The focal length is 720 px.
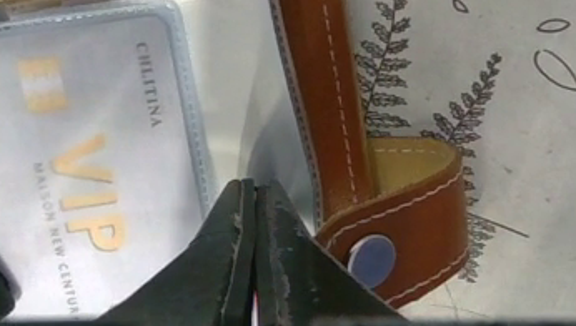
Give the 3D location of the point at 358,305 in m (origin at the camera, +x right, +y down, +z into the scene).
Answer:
(0.008, 0.016, 0.085)

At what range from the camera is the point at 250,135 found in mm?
143

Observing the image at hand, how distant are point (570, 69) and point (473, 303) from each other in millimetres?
55

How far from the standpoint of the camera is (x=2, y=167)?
0.151 metres

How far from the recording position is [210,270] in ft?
0.312

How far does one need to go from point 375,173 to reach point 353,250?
0.016 metres

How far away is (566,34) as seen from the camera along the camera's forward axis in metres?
0.123

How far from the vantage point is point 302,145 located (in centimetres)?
14.1

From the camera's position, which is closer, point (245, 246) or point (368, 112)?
point (245, 246)

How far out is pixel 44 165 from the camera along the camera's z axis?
151 millimetres

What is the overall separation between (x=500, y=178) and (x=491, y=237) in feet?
0.044

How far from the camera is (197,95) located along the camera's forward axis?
143mm

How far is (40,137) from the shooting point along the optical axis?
149 mm

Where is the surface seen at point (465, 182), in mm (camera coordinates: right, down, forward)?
(34, 4, 142)

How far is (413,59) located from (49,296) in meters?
0.095

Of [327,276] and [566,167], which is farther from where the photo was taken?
[566,167]

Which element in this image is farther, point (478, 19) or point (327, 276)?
point (478, 19)

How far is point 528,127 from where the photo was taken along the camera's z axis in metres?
0.133

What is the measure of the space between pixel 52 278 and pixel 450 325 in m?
0.140

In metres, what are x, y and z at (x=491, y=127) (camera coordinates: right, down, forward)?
(0.038, -0.007, 0.135)

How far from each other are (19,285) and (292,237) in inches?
3.15
